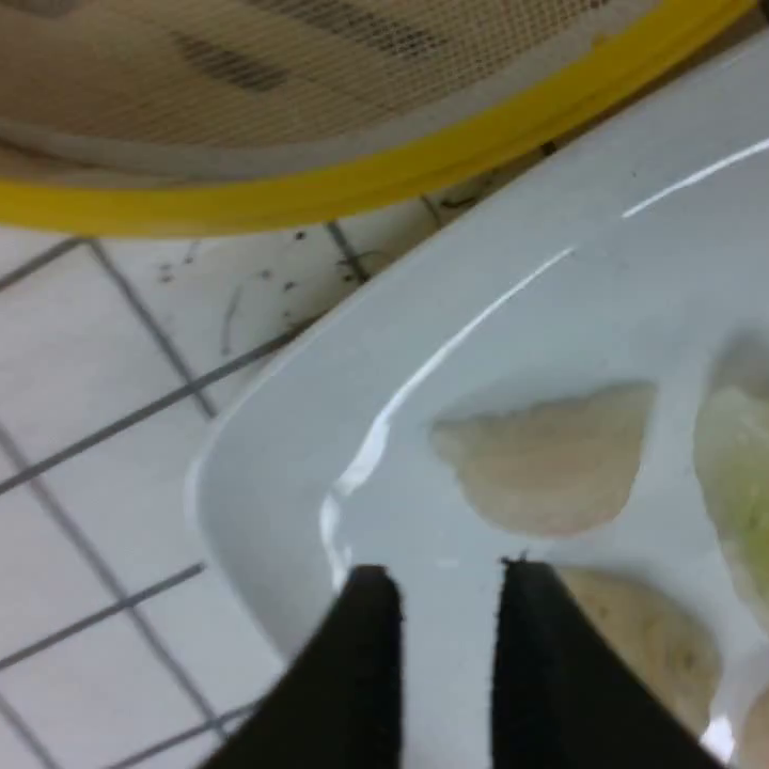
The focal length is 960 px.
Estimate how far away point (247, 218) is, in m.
0.17
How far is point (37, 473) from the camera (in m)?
0.22
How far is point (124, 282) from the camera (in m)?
0.20
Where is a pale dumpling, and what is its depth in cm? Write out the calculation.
Pixel: (545, 460)
Opposite edges: (462, 488), (641, 450)
Size in pixels = sqrt((641 - 462)^2 + (488 - 450)^2) = 183 px
True size: about 3.9 cm
Depth = focal length * true size / size in pixels = 960 * 3.9 / 183 = 20.5 cm
